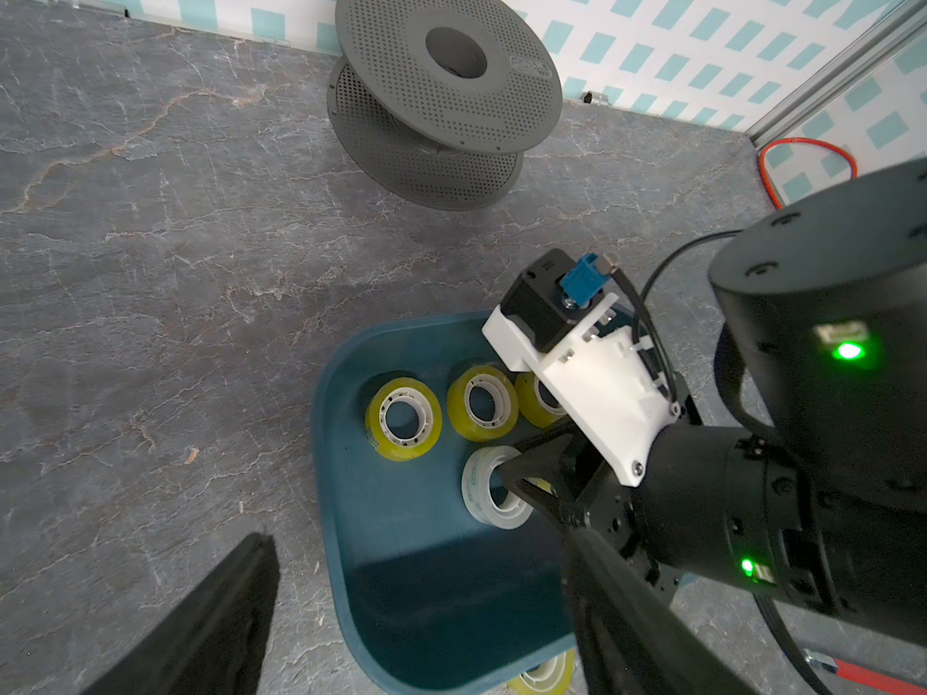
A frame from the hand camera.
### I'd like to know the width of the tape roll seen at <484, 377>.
around 5.1 centimetres

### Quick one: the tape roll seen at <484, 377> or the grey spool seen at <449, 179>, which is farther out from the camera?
the grey spool

